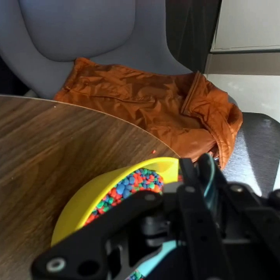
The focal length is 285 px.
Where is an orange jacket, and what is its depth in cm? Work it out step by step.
Location: (148, 100)
Edges: (75, 62), (236, 135)
Size in the image = sqrt((236 - 75)^2 + (135 - 62)^2) = 177 px
Actual size: about 57.1 cm
Depth = focal length * actual size / size in the image = 285 * 57.1 / 177 = 91.9 cm
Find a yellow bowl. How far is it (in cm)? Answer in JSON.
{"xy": [71, 207], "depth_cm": 22.7}
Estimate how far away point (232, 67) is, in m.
2.058
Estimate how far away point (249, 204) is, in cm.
11.4
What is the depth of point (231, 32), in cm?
209.1
